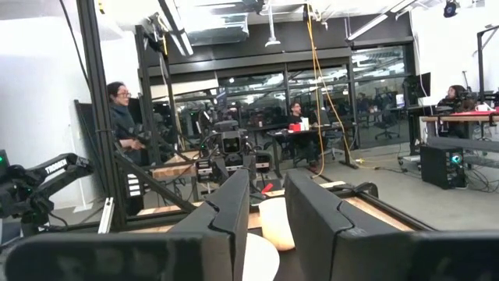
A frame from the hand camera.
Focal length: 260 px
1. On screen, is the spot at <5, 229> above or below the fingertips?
Below
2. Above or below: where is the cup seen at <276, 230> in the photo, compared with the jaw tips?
Below
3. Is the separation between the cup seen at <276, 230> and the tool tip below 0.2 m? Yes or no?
No
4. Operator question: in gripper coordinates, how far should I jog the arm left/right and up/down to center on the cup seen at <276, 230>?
Right 0.050 m and down 0.296 m
